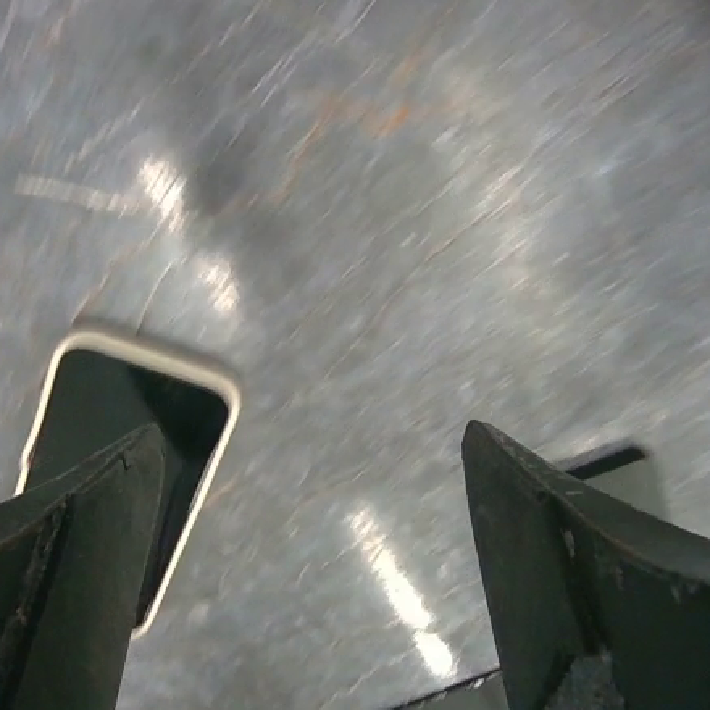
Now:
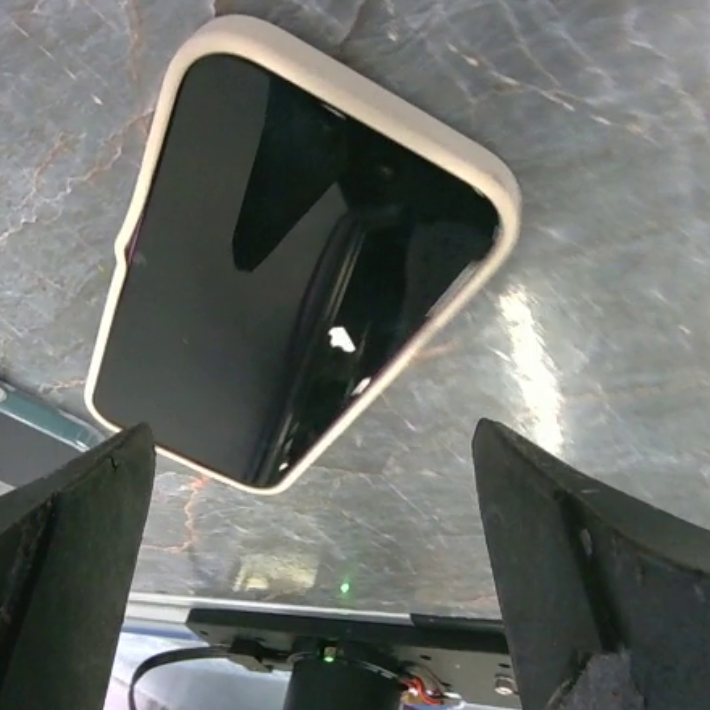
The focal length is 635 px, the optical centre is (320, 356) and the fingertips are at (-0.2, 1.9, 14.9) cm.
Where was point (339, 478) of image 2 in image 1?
[189, 613]
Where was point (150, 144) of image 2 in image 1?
[44, 392]
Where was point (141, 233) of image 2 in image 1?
[38, 446]
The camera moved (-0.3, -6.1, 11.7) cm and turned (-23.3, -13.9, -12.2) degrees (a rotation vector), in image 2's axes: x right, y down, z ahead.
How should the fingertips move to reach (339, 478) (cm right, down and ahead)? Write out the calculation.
Match in image 1: (189, 613)
Lens distortion: small
With the camera's turn undone = (189, 613) rotated by (23.3, 13.9, 12.2) degrees = (329, 326)
Parallax in y = 326 - 478 = -152 px
Pixels from centre = 326 - 356 = -30 px
Depth = (focal length * move down - pixels from centre * move ahead) / parallax = (635 * (-6.1) - (-30) * 11.7) / (-152) = (-3873.5 - (-351)) / (-152) = -3522.5 / (-152) = 23.2 cm
Right of the camera = (x - centre x) * depth / focal length = (339 - 320) * 23.2 / 635 = 0.7 cm
Down from the camera = (y - centre y) * depth / focal length = (478 - 356) * 23.2 / 635 = 4.5 cm
Offset = (right, down, depth) - fingertips = (0.7, 4.5, 23.2) - (-0.2, 1.9, 14.9) = (0.9, 2.6, 8.3) cm
Between the fingers? no
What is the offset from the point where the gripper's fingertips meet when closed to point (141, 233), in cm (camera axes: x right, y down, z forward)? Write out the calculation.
Match in image 1: (38, 446)
Lens distortion: small
With the camera's turn undone = (38, 446) rotated by (23.3, 13.9, 12.2) degrees = (216, 142)
Parallax in y = 142 - 233 = -91 px
Pixels from centre = 142 - 356 = -214 px
Depth = (focal length * move down - pixels from centre * move ahead) / parallax = (635 * (-6.1) - (-214) * 11.7) / (-91) = (-3873.5 - (-2503.8)) / (-91) = -1369.7 / (-91) = 15.1 cm
Right of the camera = (x - centre x) * depth / focal length = (141 - 320) * 15.1 / 635 = -4.3 cm
Down from the camera = (y - centre y) * depth / focal length = (233 - 356) * 15.1 / 635 = -2.9 cm
Offset = (right, down, depth) - fingertips = (-4.3, -2.9, 15.1) - (-0.2, 1.9, 14.9) = (-4.1, -4.8, 0.2) cm
Between the fingers? no
